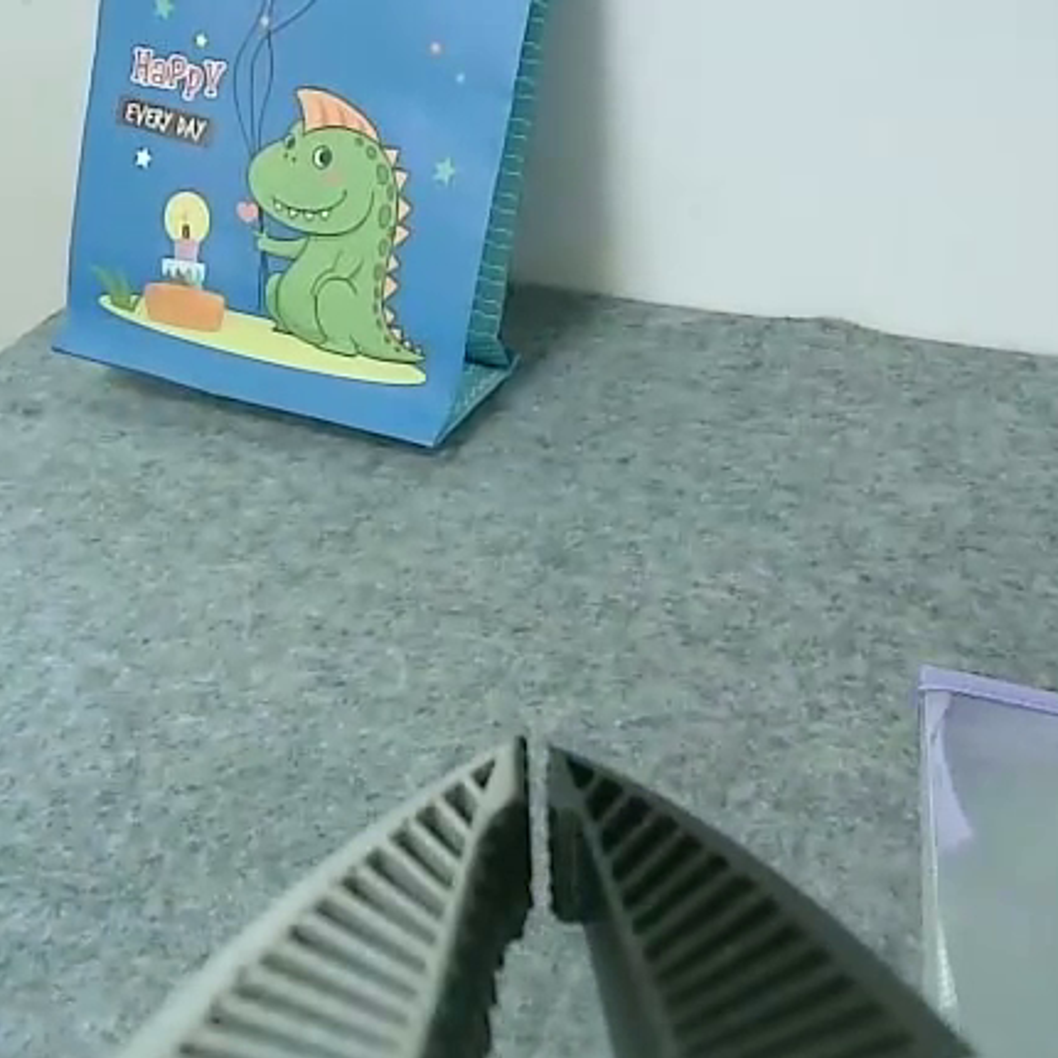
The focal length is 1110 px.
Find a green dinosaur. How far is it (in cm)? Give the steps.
Pixel: (343, 212)
Opposite edges: (318, 90), (343, 353)
Span in the image = √((343 − 318)² + (353 − 90)²) = 264 px
True span ≈ 10.2 cm
Depth = focal length × true span ÷ span in the image = 1110 × 10.2 ÷ 264 = 42.9 cm
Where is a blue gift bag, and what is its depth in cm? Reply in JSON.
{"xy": [451, 148], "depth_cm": 43.2}
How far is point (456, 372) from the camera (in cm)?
44.5
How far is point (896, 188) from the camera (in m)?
0.472
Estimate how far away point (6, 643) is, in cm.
38.6
